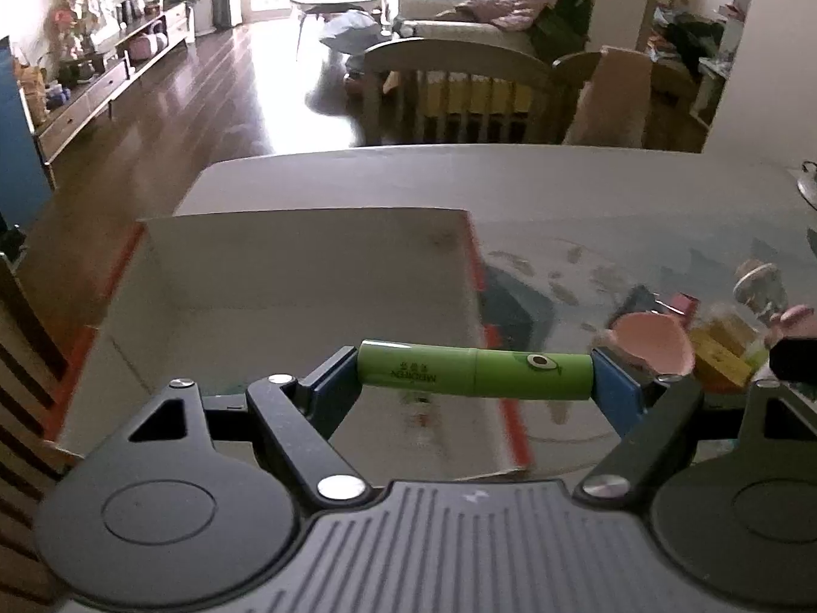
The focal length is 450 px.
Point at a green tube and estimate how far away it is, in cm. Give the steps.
Position in the image: (400, 365)
Edge pixels: (358, 364), (592, 379)
Apparent size = √((592 - 358)² + (379 - 364)²) = 234 px
True size ≈ 7.9 cm
Depth = focal length · true size / apparent size = 450 · 7.9 / 234 = 15.2 cm
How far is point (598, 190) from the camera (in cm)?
59.9
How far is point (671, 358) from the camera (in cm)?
35.2
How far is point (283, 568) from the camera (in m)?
0.04
